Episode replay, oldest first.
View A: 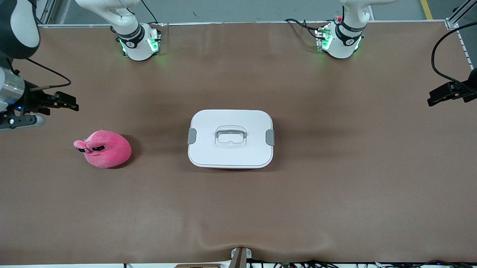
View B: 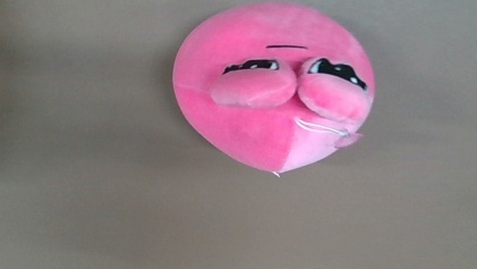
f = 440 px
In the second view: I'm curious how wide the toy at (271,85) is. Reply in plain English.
For the toy at (271,85), the width is 17.0 cm.
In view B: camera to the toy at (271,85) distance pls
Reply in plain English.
The toy at (271,85) lies at roughly 29.8 cm from the camera.
